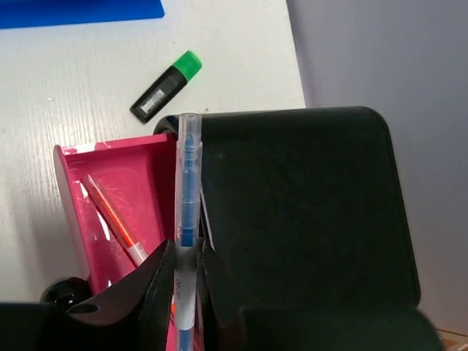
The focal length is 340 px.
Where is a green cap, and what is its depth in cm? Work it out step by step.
Position in the image: (188, 64)
Opposite edges: (180, 57), (195, 72)
Span in pixels = sqrt((195 - 180)^2 + (72 - 57)^2) = 21 px
Real span: about 2.5 cm
Distance from the camera = focal length * real span / span in pixels = 340 * 2.5 / 21 = 40.5 cm
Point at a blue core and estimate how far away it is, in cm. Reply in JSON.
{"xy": [189, 188], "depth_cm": 13.2}
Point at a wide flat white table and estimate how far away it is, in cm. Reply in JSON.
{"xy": [10, 128], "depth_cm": 31.9}
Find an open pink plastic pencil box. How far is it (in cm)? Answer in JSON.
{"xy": [122, 198], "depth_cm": 22.5}
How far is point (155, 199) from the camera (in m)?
0.237
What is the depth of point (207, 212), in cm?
19.9
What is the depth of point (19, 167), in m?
0.319
